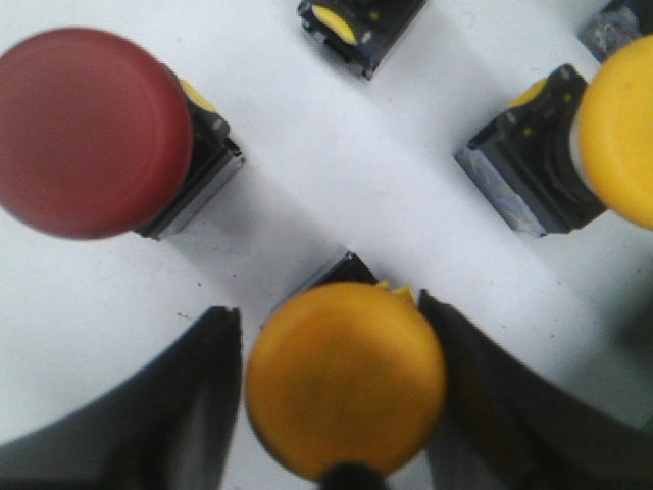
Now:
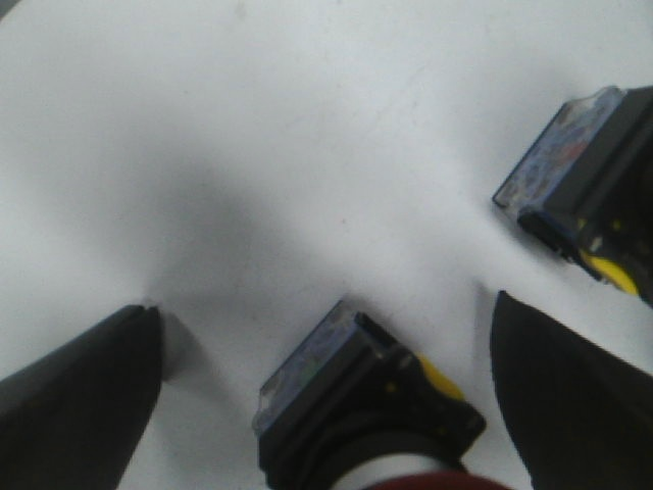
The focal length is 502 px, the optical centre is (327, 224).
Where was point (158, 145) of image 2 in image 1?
out of view
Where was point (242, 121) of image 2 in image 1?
out of view
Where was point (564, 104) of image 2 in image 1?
out of view
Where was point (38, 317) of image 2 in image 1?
out of view
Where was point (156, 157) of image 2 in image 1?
out of view
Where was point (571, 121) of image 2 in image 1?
out of view
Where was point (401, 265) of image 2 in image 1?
[227, 77]
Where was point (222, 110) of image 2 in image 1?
out of view
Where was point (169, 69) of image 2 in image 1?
out of view
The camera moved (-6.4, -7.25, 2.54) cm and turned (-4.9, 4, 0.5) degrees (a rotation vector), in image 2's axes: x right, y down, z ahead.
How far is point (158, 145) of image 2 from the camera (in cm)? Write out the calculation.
Same point in image 1: out of view, so can't triangulate
Estimated depth ≈ 12.2 cm
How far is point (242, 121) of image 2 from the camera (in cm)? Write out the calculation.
Same point in image 1: out of view, so can't triangulate
Estimated depth ≈ 12.4 cm
